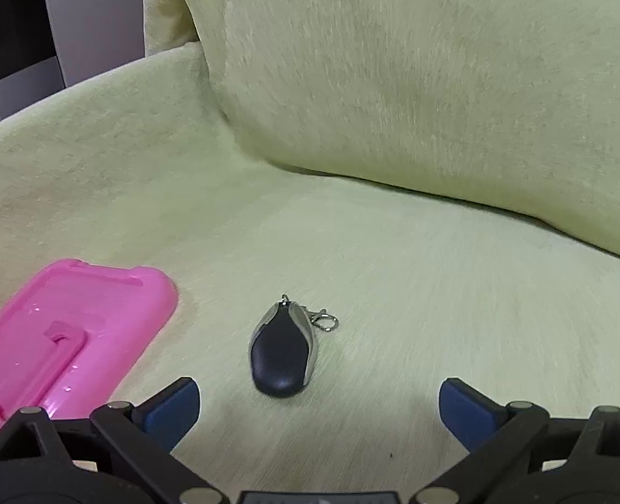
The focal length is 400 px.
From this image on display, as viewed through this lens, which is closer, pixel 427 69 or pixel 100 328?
pixel 100 328

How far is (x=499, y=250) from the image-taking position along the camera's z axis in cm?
28.9

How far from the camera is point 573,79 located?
220 millimetres

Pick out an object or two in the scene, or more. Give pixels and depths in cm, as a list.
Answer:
- sofa (437,100): 29.4 cm

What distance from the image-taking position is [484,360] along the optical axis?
204 millimetres

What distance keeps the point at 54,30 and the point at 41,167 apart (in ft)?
4.400

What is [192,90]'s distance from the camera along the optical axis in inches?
18.48

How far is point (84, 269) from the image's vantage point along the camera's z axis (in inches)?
12.38

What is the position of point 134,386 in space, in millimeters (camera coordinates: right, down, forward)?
(-106, 78, 216)

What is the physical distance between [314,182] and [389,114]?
0.122m

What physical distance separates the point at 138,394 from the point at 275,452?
92mm

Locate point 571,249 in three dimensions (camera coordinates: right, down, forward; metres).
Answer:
(0.212, -0.006, 0.280)

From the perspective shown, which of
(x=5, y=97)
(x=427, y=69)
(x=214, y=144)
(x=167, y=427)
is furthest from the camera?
(x=5, y=97)

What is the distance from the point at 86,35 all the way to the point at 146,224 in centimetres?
141.4

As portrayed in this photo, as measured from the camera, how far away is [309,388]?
205 mm

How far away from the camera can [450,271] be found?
0.274 metres

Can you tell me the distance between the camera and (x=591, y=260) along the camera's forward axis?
0.870ft

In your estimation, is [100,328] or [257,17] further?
[257,17]
